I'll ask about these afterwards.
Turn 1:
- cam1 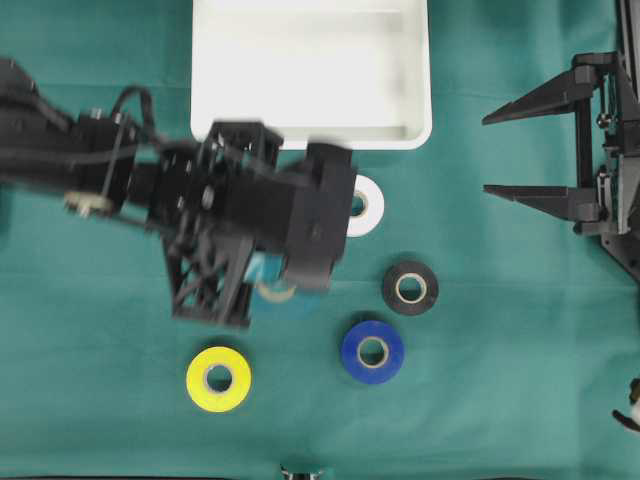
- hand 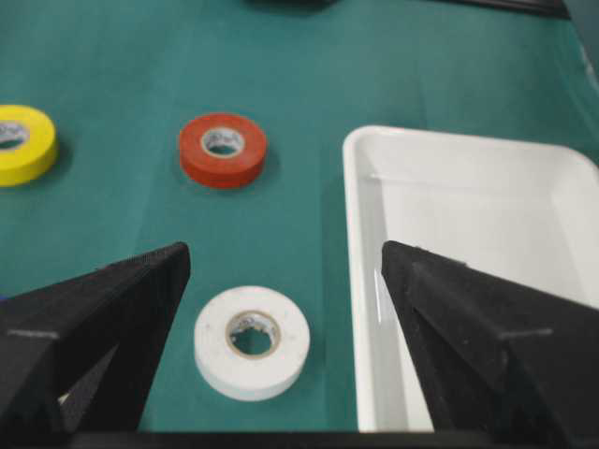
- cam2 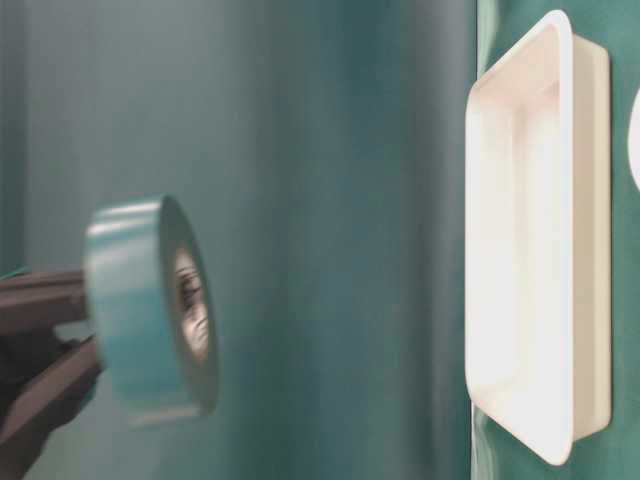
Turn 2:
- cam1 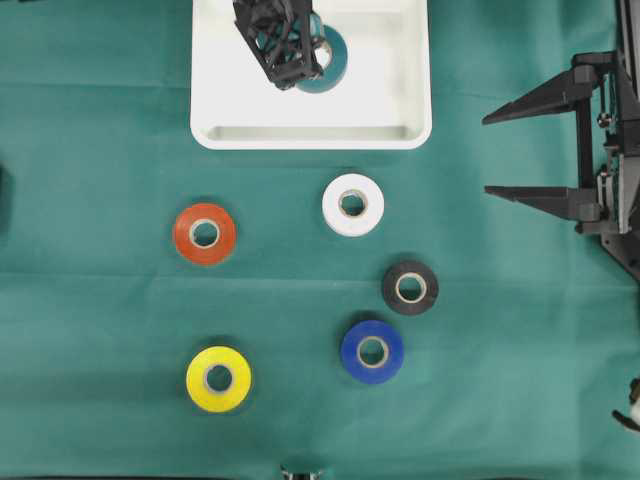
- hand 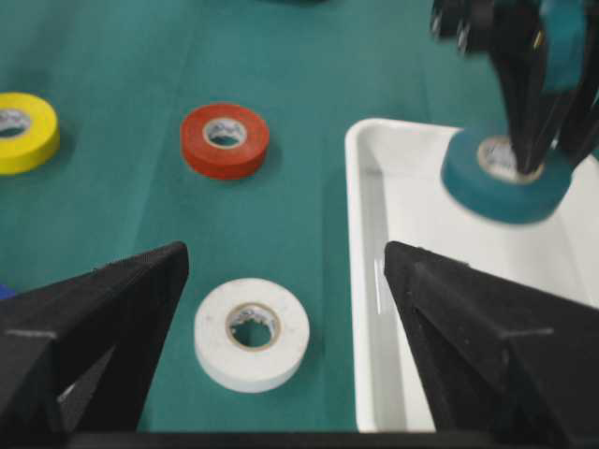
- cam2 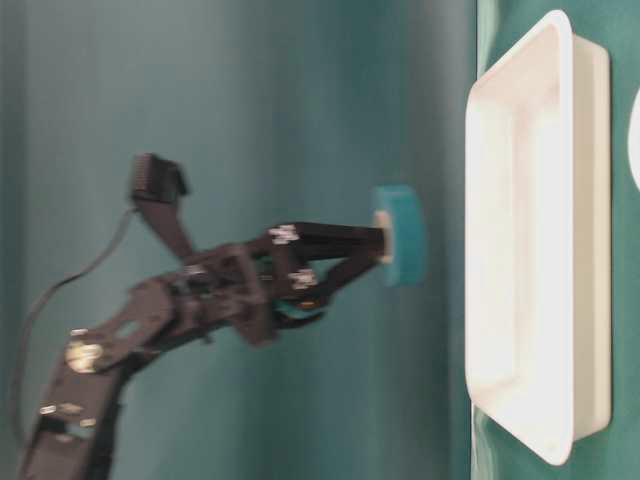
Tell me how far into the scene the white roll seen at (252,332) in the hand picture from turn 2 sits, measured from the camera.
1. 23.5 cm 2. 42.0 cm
2. 42.0 cm
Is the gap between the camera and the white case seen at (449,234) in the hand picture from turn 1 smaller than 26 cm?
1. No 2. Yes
1. No
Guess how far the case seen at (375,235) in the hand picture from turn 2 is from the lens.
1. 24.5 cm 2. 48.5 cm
2. 48.5 cm
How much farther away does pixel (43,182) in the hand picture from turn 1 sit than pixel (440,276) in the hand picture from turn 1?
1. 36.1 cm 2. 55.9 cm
1. 36.1 cm
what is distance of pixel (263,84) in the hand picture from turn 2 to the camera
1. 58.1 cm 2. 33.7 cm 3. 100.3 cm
1. 58.1 cm
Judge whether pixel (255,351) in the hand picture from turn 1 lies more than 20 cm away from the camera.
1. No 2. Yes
2. Yes
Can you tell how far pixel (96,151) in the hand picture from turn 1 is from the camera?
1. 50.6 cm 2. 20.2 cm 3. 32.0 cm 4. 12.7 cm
1. 50.6 cm
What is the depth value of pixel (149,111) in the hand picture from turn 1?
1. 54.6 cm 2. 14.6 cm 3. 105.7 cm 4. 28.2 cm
1. 54.6 cm
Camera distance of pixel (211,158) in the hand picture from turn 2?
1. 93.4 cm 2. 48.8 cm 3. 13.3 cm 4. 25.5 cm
2. 48.8 cm
